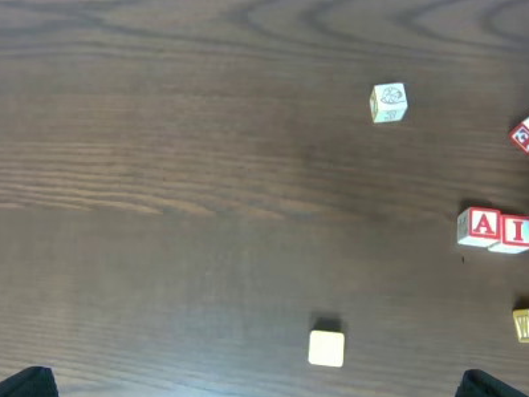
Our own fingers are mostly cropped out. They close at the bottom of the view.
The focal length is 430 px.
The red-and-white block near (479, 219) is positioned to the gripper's right.
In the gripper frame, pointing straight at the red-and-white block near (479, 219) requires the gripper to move down.
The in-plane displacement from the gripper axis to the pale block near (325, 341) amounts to 68 millimeters right and 186 millimeters down.
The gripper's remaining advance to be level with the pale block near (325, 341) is 241 millimeters.
